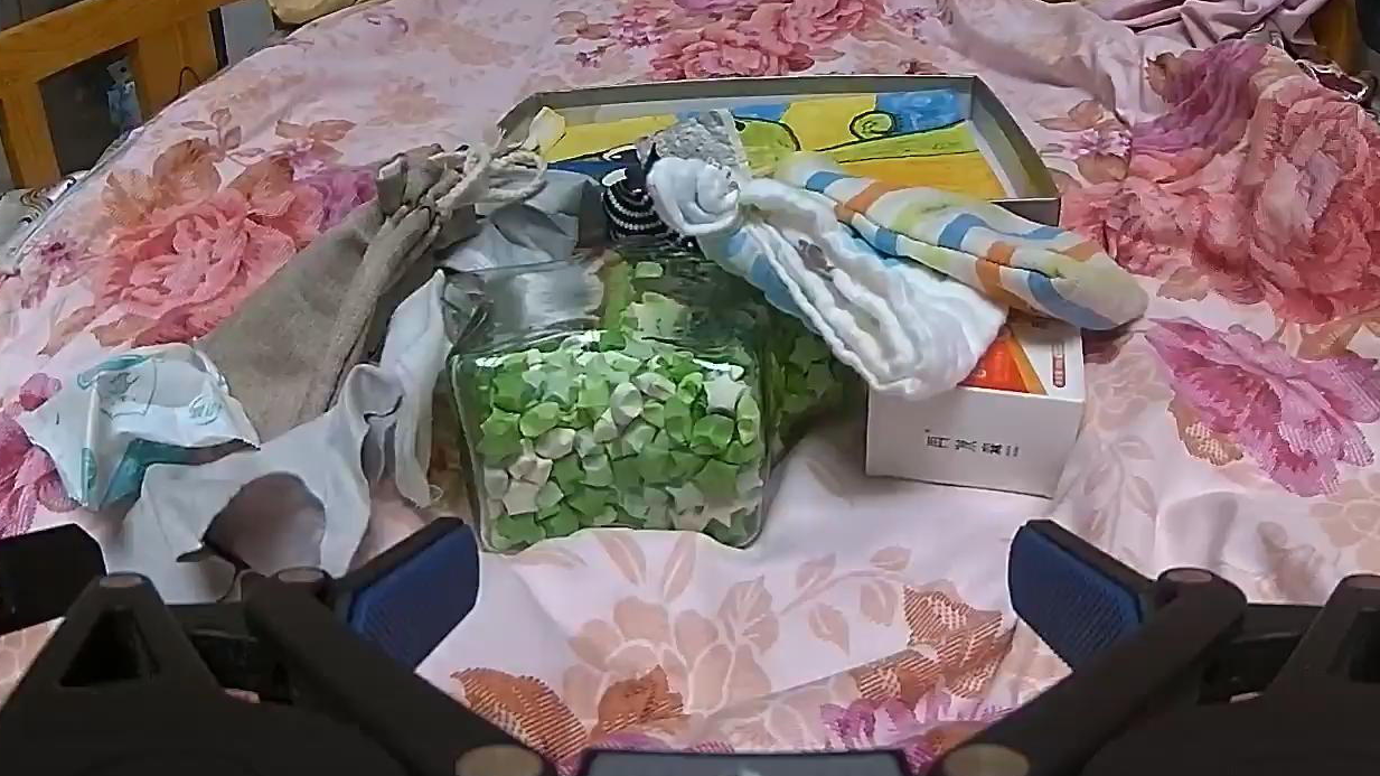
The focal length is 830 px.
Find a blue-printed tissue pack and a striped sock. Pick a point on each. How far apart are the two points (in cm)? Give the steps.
Blue-printed tissue pack: pixel (143, 422), depth ≈ 23.5 cm
Striped sock: pixel (972, 243), depth ≈ 28.8 cm
Difference across the image ≈ 29.9 cm
Depth difference = 28.8 − 23.5 = 5.3 cm
Distance = √(difference across the image² + depth difference²) = √(29.9² + 5.3²) = 30.4 cm
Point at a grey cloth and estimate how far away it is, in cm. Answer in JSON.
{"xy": [289, 501], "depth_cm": 23.4}
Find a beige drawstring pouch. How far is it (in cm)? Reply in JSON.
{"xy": [334, 299], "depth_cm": 31.6}
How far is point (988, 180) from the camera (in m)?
0.498
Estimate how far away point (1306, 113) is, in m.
0.335
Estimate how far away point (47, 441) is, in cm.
21.1
